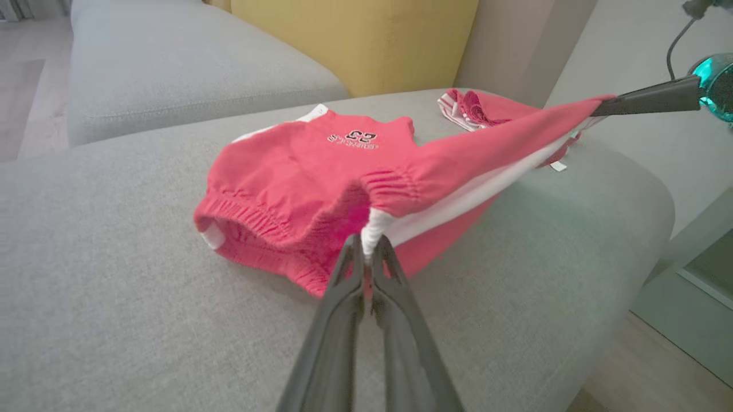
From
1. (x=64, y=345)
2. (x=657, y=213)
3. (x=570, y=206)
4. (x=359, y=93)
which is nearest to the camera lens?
(x=64, y=345)

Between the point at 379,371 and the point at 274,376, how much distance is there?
0.065m

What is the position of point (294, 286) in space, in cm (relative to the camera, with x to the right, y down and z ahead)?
(-5.2, 4.9, 20.4)

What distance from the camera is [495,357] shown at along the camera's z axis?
0.666 ft

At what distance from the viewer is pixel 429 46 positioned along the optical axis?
2.202 feet

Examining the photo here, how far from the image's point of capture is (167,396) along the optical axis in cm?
14.8

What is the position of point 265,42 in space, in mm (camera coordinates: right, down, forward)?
(-291, -511, 794)

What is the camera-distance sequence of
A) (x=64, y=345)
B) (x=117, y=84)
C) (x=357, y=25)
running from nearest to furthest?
(x=64, y=345) < (x=117, y=84) < (x=357, y=25)

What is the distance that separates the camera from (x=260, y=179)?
0.716 feet

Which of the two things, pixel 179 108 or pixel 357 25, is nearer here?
pixel 179 108

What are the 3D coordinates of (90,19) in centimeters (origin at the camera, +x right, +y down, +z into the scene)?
(-86.7, -62.9, 81.6)

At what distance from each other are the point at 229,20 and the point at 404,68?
72.0 cm

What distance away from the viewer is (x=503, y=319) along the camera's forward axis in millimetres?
224

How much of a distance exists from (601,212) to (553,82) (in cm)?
67.9

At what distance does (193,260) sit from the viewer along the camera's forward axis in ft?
0.676

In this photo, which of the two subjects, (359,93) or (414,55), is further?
(359,93)

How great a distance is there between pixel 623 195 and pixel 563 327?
287mm

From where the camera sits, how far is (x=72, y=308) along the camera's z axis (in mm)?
170

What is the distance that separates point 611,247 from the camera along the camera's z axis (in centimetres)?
31.4

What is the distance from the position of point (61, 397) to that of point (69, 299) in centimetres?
6.4

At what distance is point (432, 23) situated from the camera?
63.5 centimetres

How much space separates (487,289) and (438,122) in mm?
294
